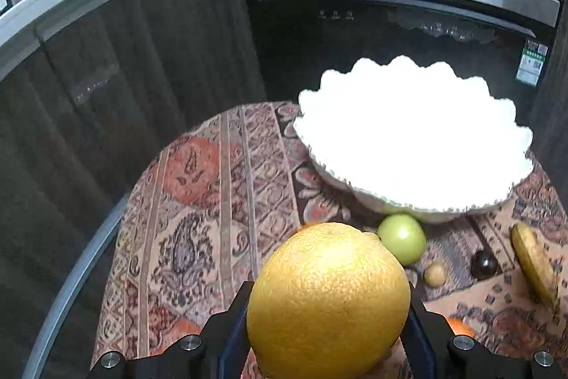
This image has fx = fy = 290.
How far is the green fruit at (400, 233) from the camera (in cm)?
26.7
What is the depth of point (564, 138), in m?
0.420
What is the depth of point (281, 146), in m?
0.387
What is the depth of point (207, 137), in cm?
41.9
